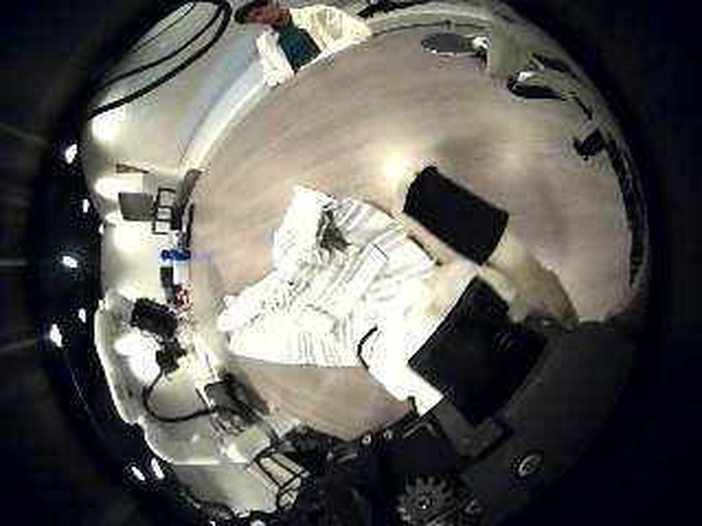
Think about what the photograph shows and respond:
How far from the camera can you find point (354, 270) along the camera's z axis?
0.251m

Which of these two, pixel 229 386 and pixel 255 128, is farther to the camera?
pixel 229 386

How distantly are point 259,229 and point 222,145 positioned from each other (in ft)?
2.594

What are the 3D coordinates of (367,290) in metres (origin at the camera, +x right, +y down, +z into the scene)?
(0.033, 0.047, 0.243)

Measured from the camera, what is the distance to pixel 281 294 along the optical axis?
0.289 m

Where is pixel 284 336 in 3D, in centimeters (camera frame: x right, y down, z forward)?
(-13.7, 17.5, 33.8)

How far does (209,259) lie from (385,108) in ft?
2.824

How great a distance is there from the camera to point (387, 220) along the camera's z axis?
7.90 inches

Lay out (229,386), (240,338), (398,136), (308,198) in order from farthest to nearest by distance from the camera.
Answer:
(229,386), (240,338), (308,198), (398,136)

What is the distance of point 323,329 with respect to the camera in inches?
9.54

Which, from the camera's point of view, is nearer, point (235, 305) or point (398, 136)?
point (398, 136)

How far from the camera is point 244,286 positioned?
0.457m

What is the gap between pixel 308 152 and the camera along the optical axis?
13.19 inches

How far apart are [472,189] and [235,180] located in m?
0.710

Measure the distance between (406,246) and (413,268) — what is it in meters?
0.030

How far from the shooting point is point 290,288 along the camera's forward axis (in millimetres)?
273

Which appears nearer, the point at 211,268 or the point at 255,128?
the point at 255,128

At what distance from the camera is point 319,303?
0.896ft

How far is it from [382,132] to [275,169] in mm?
293

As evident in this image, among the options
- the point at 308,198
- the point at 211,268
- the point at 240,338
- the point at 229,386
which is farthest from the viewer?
the point at 229,386

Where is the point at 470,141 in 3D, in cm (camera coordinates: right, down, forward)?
(19.2, -18.0, 17.9)

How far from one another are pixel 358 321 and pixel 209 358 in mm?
2722

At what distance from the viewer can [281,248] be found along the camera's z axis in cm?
35.2
